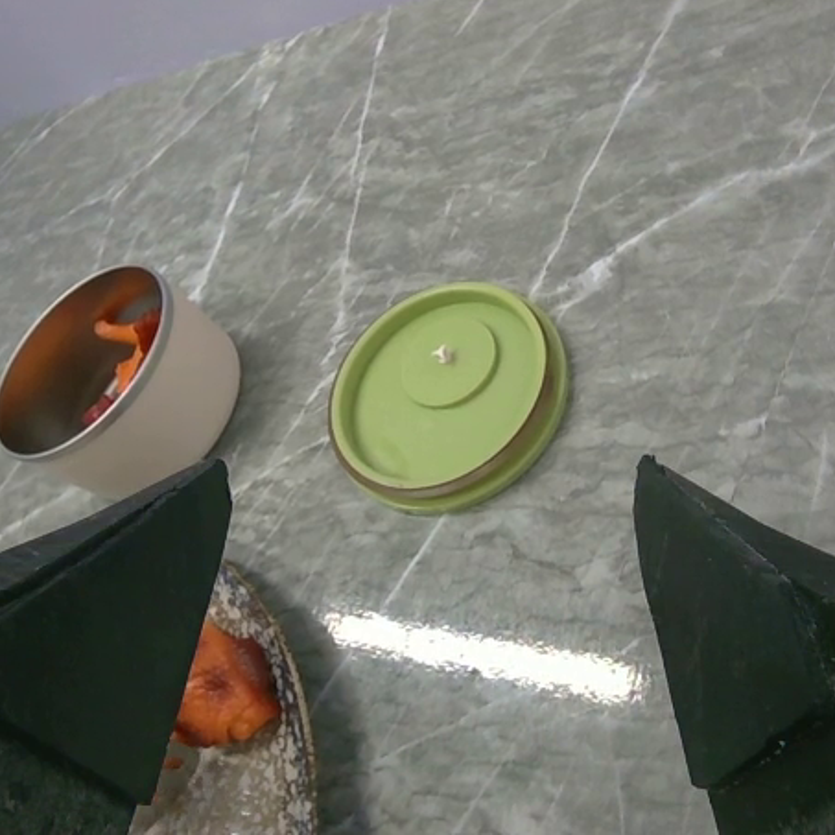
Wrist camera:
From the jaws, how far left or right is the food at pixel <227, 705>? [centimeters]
8.0cm left.

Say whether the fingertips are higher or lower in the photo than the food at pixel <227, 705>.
Higher.

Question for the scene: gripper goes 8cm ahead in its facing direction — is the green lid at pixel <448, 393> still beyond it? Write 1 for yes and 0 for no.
1

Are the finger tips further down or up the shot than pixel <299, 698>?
Up.

